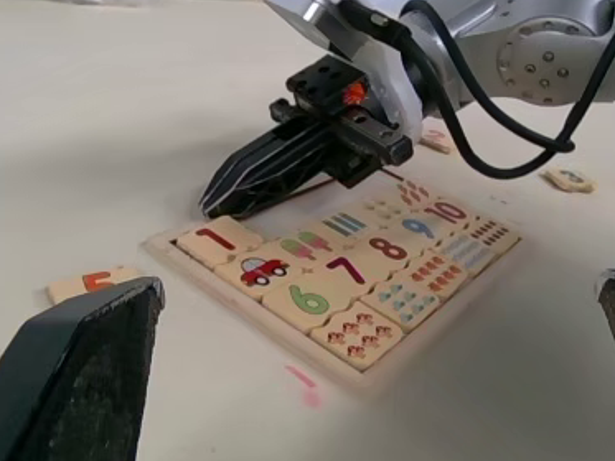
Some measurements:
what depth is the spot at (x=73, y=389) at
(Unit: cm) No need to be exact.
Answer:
7
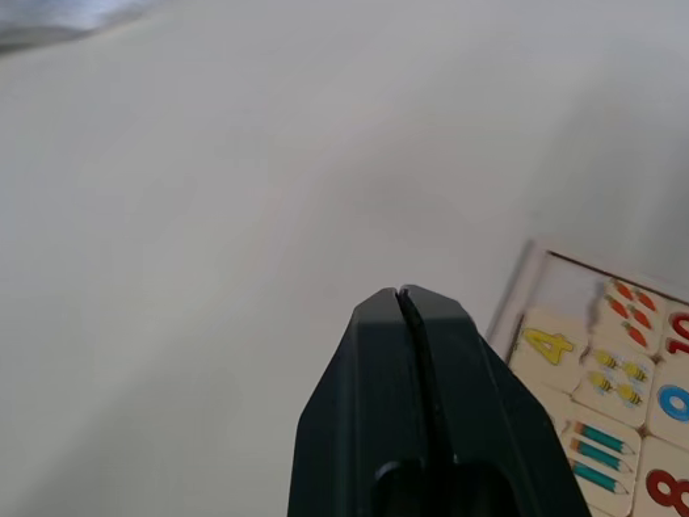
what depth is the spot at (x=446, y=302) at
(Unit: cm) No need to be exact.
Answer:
9
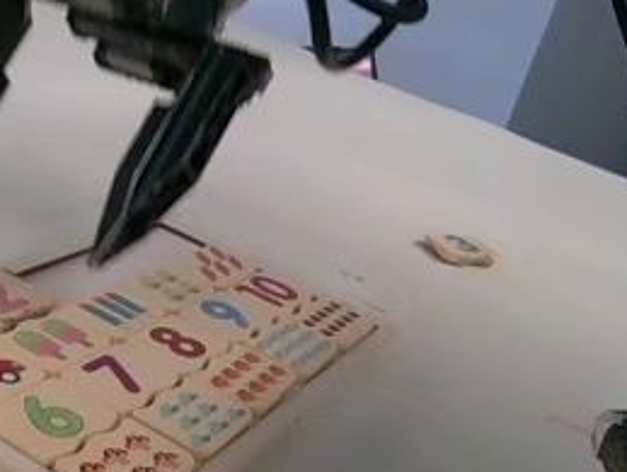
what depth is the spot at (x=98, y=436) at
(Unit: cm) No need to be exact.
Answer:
27
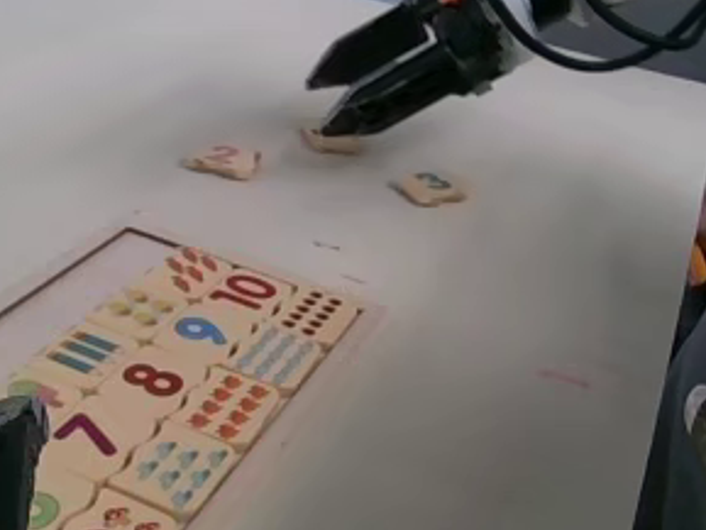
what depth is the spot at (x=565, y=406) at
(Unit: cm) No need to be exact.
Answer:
36
